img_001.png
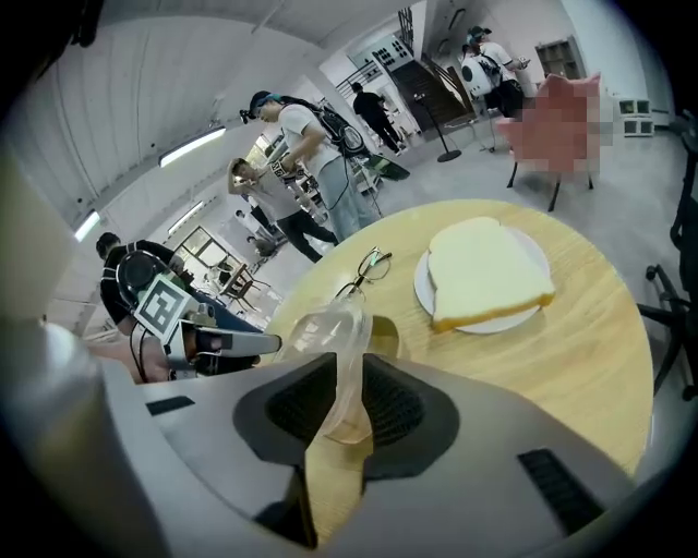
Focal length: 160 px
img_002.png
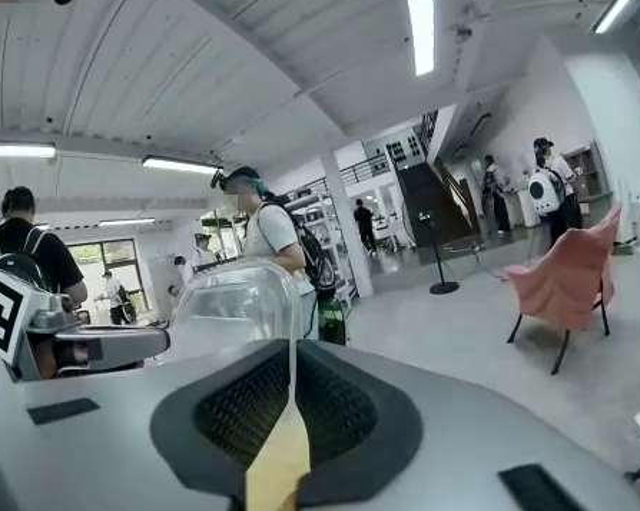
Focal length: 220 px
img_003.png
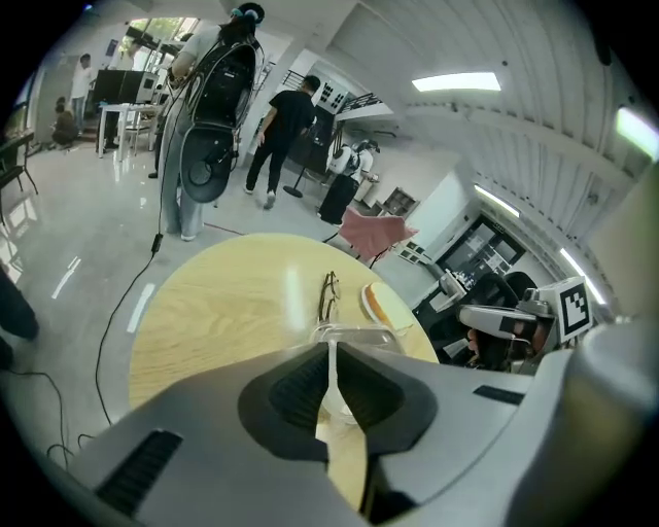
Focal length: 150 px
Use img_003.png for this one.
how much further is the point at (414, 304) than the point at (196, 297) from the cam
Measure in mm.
2115
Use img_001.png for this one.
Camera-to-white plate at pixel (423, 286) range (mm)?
202
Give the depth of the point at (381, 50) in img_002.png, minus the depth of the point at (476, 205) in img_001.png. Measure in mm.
1486
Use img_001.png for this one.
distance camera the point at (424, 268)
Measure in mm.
215
